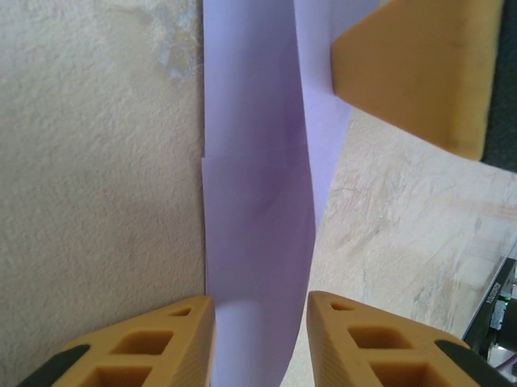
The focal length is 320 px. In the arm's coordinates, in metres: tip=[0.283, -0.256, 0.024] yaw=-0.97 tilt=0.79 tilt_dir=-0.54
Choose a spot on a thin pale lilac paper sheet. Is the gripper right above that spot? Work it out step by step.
Thin pale lilac paper sheet: at (277, 120)
Going straight down, the gripper lands at: (239, 295)
Gap right in the picture ≈ 0.012 m
Gap up in the picture ≈ 0.055 m
Picture right, in the arm's axes = (cos(yaw), sin(yaw)) = (cos(-0.97), sin(-0.97)) = (0.565, -0.825)
Picture up, in the arm's axes = (-sin(yaw), cos(yaw)) = (0.825, 0.565)
Move = gap right · picture right + gap up · picture up = 0.012 · (0.565, -0.825) + 0.055 · (0.825, 0.565) = (0.052, 0.021) m
Target = tip + move = (0.283, -0.256) + (0.052, 0.021) = (0.335, -0.235) m
Distance to move = √(0.052² + 0.021²) = 0.056 m
Lined up (within 0.02 m)? 0.056 ≥ 0.02, so no
